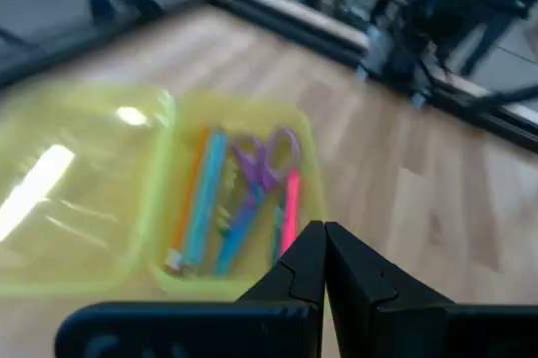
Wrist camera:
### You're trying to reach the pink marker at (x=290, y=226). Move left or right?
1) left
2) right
1

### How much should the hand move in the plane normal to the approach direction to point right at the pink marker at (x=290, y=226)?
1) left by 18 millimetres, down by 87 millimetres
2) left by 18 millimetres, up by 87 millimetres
1

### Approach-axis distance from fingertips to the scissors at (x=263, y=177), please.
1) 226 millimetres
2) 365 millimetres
1

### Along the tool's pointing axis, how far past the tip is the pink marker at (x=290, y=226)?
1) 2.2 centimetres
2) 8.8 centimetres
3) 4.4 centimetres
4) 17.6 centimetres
4

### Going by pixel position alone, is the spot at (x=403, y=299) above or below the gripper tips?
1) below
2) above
1

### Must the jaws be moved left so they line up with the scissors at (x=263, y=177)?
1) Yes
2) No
1

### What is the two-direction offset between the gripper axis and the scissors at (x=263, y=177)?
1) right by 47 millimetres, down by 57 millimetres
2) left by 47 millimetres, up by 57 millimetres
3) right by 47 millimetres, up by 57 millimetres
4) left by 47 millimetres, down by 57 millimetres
4

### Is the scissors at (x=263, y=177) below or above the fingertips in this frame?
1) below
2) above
2

